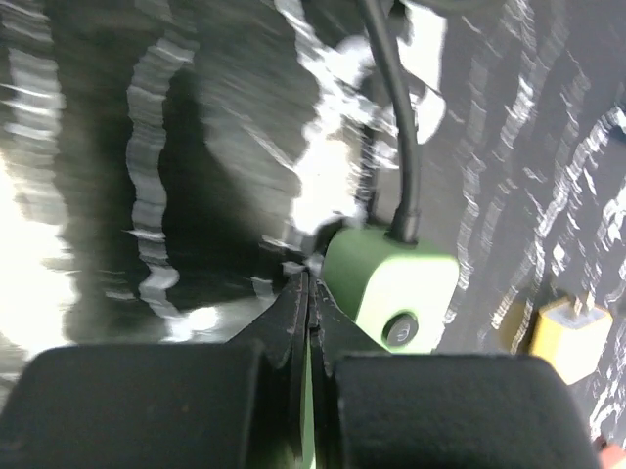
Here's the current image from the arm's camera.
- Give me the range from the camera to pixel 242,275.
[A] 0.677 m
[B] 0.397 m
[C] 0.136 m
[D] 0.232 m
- [C]
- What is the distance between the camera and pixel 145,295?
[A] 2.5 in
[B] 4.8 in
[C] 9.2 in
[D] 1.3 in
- [B]
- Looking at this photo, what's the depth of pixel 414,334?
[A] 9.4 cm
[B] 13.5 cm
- [B]
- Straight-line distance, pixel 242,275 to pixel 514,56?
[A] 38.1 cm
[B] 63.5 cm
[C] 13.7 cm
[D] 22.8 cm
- [C]
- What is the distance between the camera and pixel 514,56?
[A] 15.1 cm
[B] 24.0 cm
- [A]
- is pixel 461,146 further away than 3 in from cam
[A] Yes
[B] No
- [A]
